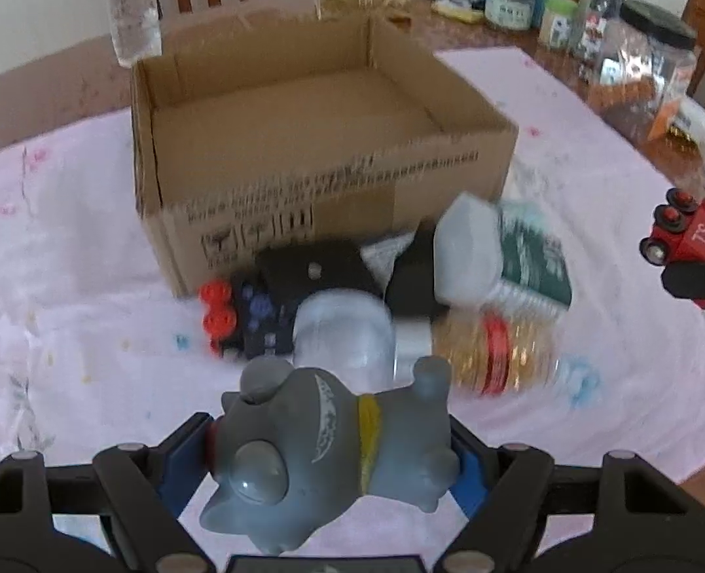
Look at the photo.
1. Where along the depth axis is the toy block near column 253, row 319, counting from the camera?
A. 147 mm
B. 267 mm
B.
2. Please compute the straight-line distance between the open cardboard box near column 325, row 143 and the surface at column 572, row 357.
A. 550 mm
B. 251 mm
B.
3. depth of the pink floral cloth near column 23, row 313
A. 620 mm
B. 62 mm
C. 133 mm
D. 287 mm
D.
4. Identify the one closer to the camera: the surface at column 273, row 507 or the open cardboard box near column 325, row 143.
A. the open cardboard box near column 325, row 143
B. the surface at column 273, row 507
B.
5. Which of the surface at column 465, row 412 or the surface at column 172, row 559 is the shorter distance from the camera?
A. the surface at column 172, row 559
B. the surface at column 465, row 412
A.
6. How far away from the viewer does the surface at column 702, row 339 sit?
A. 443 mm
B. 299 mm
B.
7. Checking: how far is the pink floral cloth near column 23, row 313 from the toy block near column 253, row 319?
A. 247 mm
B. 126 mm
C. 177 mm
C.
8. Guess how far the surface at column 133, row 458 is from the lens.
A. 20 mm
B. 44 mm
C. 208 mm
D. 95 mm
D.
